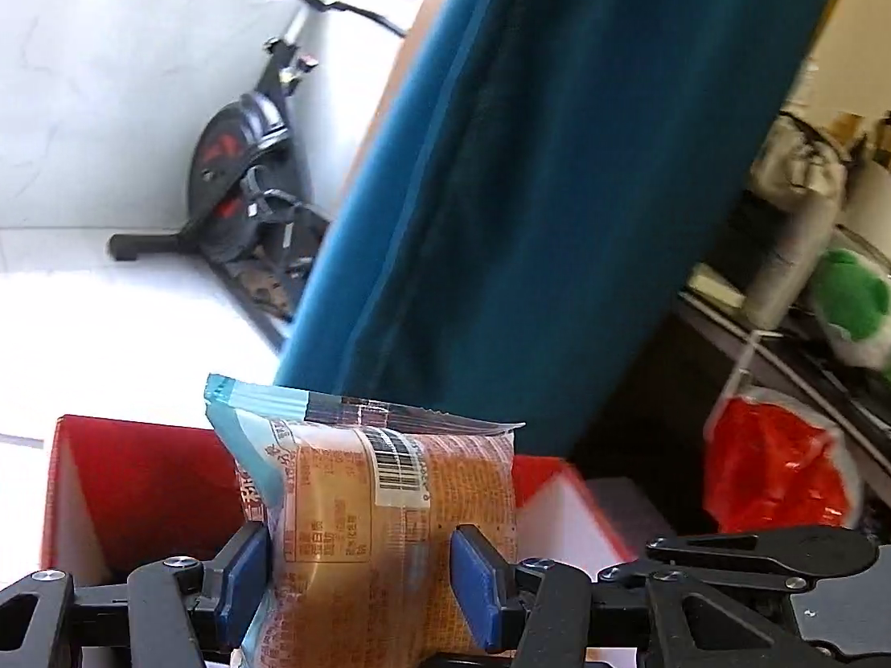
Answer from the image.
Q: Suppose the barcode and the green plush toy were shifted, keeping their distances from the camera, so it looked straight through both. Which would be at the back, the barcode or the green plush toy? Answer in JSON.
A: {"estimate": "the green plush toy"}
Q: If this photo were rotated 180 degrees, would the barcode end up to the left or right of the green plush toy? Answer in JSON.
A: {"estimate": "right"}
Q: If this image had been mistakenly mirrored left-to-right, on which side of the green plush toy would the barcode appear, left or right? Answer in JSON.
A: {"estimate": "right"}
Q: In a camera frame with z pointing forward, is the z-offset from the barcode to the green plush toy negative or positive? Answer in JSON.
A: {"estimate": "positive"}
